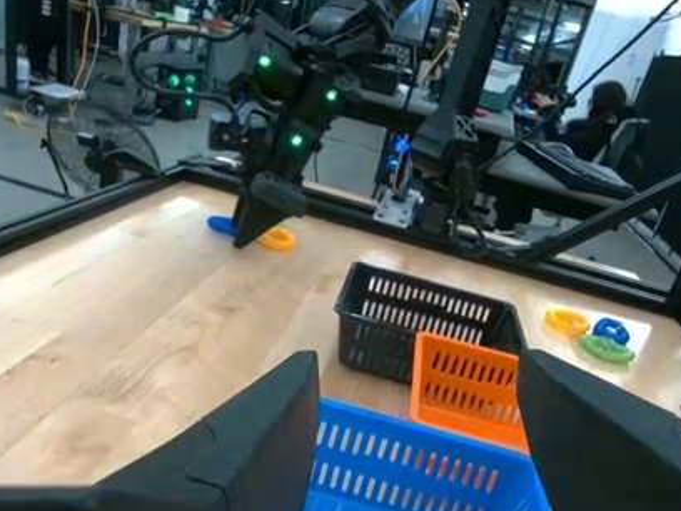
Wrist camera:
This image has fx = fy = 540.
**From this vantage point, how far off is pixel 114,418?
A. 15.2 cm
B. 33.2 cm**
B. 33.2 cm

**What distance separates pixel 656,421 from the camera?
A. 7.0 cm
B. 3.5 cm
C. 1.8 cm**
A. 7.0 cm

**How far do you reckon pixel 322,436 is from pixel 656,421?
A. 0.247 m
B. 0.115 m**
A. 0.247 m

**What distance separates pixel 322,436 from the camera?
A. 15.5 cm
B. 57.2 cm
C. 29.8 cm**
C. 29.8 cm

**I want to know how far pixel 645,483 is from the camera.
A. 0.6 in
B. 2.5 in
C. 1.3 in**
B. 2.5 in

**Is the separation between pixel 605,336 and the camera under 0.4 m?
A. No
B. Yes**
A. No

